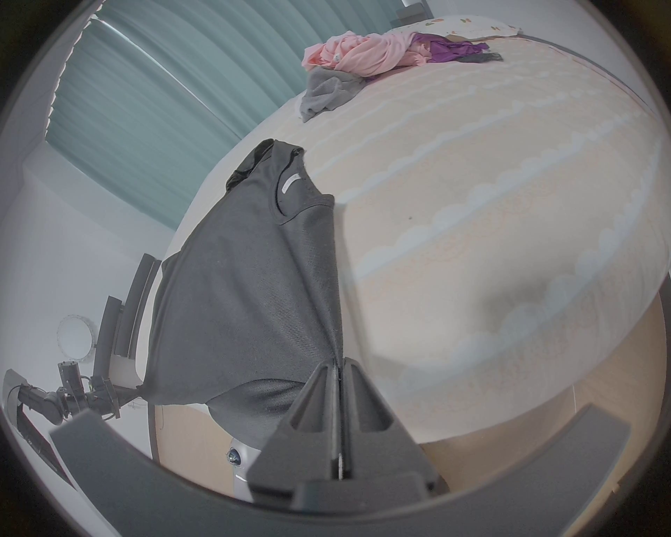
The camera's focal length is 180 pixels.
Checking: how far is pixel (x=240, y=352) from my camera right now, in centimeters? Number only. 14.3
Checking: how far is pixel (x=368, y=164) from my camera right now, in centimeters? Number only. 16.6
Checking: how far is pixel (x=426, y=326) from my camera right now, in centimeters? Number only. 8.7
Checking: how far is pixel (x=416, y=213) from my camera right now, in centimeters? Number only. 11.7
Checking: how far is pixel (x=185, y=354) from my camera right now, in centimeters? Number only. 19.4
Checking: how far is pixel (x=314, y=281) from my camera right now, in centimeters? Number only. 12.3
